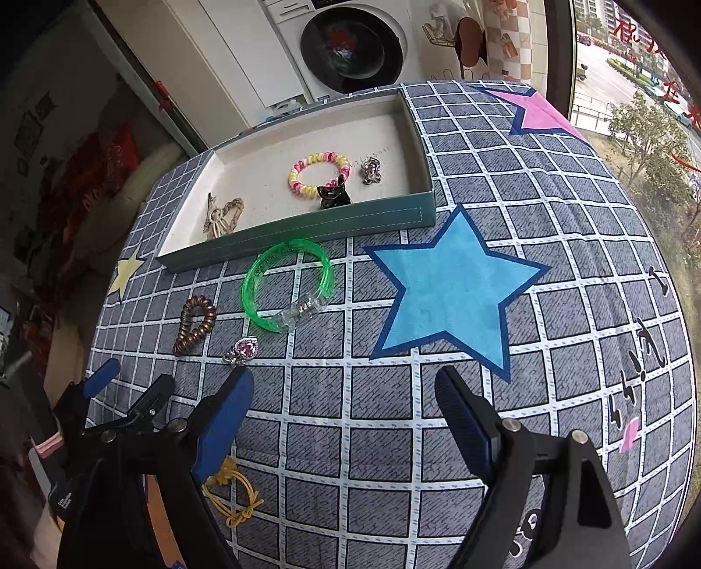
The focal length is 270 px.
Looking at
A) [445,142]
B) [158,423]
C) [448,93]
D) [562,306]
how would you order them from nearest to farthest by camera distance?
[562,306], [158,423], [445,142], [448,93]

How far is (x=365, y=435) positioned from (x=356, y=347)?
5.7 centimetres

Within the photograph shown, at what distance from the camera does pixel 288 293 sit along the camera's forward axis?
209 millimetres

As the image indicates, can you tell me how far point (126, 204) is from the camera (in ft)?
2.629

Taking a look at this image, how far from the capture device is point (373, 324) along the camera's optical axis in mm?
176

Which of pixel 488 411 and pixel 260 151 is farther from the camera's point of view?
pixel 260 151

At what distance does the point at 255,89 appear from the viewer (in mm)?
1048

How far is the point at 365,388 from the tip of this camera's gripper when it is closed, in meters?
0.038

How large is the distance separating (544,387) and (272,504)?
190 millimetres

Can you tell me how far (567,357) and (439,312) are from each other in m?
0.094

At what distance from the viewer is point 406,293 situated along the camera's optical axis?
17.8 cm

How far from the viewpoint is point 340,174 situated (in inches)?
9.36

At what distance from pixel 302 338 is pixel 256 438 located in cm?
8.1

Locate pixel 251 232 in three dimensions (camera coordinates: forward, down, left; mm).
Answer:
(208, -54, 76)

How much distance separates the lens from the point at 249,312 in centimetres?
19.3

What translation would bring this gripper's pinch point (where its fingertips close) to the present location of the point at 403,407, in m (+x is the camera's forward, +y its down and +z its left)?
(0.018, 0.028, -0.034)

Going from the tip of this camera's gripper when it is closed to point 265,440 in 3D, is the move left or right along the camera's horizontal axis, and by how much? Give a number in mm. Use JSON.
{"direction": "left", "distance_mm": 54}

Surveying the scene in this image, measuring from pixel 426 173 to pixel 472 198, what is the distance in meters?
0.044

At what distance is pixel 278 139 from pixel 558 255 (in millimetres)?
361

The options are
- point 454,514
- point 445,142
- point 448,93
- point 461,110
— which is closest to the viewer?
point 454,514

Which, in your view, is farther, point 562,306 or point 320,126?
point 320,126

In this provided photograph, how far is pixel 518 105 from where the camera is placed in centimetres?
23.5

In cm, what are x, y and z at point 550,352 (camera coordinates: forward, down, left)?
(12.8, 3.3, -12.9)

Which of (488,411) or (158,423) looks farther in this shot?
(158,423)

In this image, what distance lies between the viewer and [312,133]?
31.1cm

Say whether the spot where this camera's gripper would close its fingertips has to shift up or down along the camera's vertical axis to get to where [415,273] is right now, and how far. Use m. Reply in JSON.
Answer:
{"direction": "up", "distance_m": 0.054}

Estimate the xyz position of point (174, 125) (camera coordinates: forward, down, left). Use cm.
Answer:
(88.4, -81.7, 79.6)
